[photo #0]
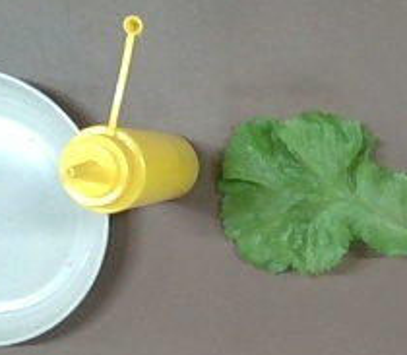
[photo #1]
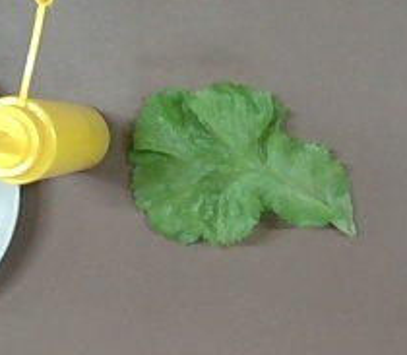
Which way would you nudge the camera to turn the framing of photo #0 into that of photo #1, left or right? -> Right.
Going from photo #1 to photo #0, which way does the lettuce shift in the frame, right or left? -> Right.
